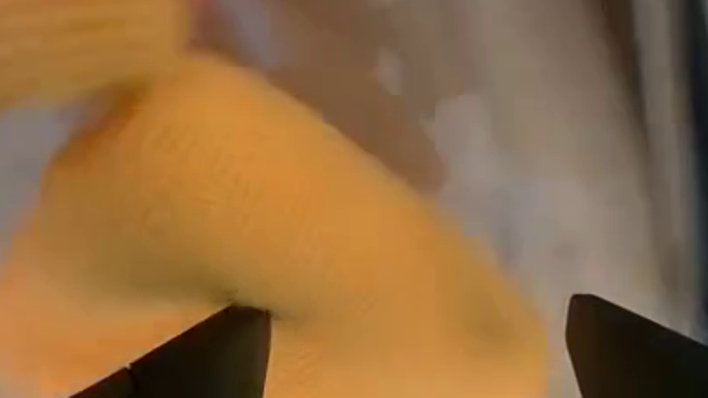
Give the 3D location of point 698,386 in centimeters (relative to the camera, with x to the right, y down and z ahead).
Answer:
(4.3, 2.3, 6.9)

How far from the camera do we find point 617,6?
156 mm

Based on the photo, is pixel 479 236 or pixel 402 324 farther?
pixel 479 236

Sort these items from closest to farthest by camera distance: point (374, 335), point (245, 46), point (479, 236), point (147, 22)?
1. point (147, 22)
2. point (374, 335)
3. point (245, 46)
4. point (479, 236)

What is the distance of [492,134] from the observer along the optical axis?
17.3 centimetres

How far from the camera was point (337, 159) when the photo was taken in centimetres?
12.4

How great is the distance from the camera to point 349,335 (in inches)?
5.18

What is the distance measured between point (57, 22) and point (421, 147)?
0.10 meters

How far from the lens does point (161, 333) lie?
0.448 ft

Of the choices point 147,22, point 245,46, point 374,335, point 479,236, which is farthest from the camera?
point 479,236

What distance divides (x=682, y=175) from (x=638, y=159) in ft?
0.05

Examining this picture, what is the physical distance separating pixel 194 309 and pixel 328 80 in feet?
0.24

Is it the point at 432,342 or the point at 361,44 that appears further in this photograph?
the point at 361,44

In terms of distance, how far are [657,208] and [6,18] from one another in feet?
0.61

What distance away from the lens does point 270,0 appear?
0.499 feet

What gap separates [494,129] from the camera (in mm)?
173

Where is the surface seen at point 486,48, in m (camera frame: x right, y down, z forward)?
(0.038, -0.042, 0.161)

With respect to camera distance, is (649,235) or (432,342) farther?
(649,235)

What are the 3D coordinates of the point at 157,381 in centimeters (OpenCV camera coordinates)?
(-2.4, 2.2, 7.0)

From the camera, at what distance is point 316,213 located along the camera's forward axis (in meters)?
0.12

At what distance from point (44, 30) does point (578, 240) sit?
0.17 m

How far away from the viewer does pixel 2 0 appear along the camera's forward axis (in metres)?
0.09

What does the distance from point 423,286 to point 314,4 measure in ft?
0.26
